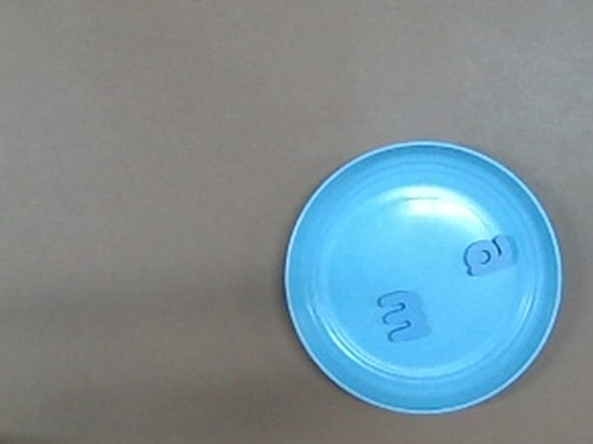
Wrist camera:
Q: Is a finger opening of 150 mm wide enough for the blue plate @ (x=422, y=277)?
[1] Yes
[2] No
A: [2]
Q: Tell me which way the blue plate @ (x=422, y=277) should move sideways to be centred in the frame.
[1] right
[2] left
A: [2]
